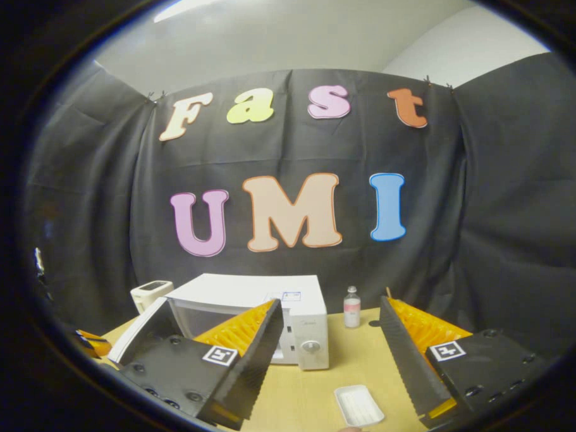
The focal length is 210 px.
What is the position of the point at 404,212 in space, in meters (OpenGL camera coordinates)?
(0.482, 0.018, -0.737)

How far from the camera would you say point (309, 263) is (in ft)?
2.472

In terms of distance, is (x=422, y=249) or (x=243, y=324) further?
(x=422, y=249)

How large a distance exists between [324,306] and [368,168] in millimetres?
614

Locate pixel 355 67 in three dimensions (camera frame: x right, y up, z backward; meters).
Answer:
(0.530, 1.611, -1.350)

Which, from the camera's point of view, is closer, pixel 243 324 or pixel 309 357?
pixel 243 324

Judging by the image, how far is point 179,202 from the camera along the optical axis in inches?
30.45

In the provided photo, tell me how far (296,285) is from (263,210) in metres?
0.341

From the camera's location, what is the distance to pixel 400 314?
3.95 inches

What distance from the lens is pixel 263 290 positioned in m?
0.527

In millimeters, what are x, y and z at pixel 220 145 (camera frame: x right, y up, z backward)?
(-297, 331, -785)

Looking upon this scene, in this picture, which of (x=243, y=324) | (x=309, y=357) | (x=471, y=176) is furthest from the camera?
(x=471, y=176)

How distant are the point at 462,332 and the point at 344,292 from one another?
2.516 ft

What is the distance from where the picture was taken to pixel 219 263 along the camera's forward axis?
78.1cm

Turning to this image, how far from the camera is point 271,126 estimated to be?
77.3 centimetres

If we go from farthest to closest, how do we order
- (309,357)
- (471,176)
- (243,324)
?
(471,176) > (309,357) > (243,324)

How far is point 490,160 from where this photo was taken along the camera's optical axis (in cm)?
51.5

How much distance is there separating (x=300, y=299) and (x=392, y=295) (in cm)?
54.3

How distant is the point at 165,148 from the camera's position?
77.9cm

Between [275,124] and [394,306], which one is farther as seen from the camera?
[275,124]

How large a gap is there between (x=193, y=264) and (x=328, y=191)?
2.160 ft

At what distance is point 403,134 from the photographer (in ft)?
2.391

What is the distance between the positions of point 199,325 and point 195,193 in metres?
0.568
